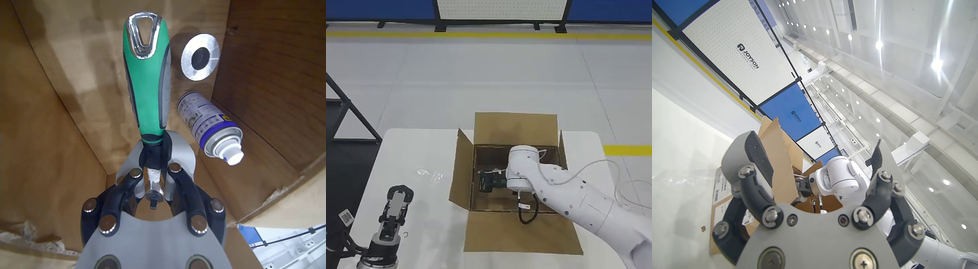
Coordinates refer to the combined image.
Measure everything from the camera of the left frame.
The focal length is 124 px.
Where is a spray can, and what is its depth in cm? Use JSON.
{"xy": [211, 122], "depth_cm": 13.2}
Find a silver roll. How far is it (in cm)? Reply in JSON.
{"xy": [200, 58], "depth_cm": 11.8}
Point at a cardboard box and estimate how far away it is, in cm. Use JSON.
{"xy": [267, 63], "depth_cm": 10.1}
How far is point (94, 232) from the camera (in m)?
0.05
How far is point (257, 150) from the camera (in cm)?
13.5
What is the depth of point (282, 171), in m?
0.11
